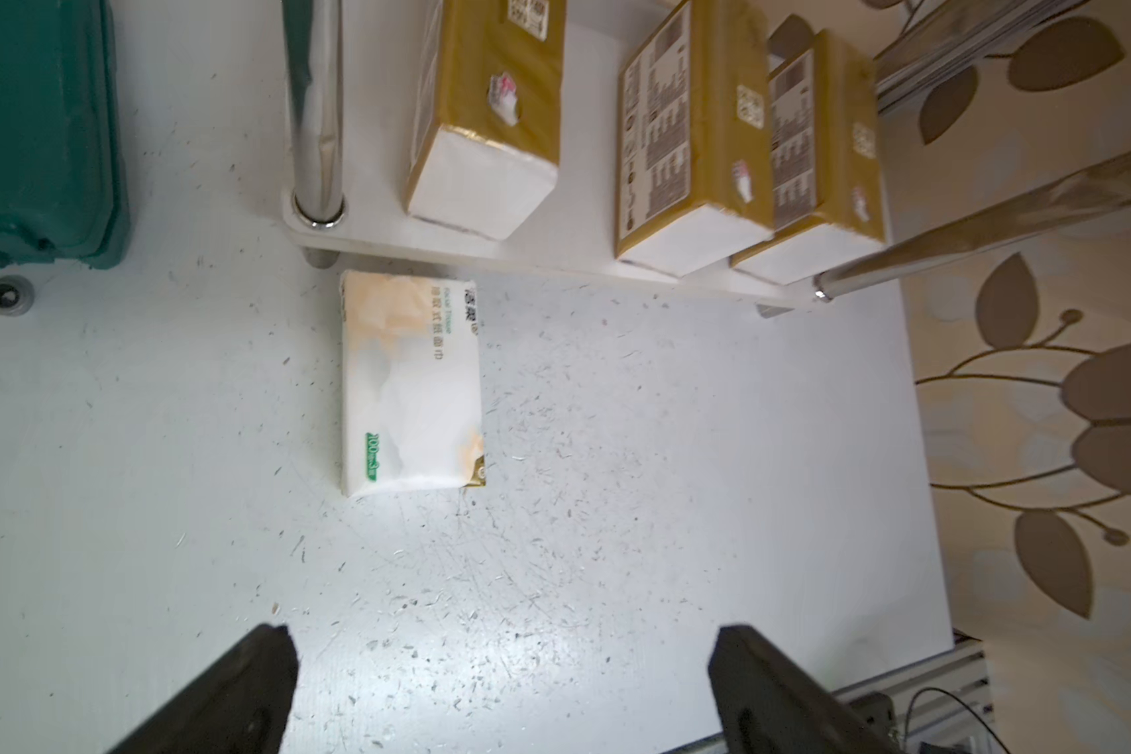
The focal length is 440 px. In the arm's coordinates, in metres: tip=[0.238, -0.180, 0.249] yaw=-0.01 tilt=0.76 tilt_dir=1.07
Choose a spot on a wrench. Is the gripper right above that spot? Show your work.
Wrench: pixel (5, 296)
Where the gripper would land: (366, 534)
Gap right in the picture ≈ -0.205 m
Gap up in the picture ≈ 0.133 m
Picture right, in the arm's axes = (cos(yaw), sin(yaw)) = (cos(-0.01), sin(-0.01)) = (1.000, -0.010)
Picture up, in the arm's axes = (-sin(yaw), cos(yaw)) = (0.010, 1.000)
Move = gap right × picture right + gap up × picture up = -0.205 × (1.000, -0.010) + 0.133 × (0.010, 1.000) = (-0.204, 0.135) m
Goal = tip + move = (0.238, -0.180) + (-0.204, 0.135) = (0.034, -0.045) m
Distance to move = √((-0.204)² + 0.135²) = 0.245 m
Lined up (within 0.02 m)? 0.245 ≥ 0.02, so no
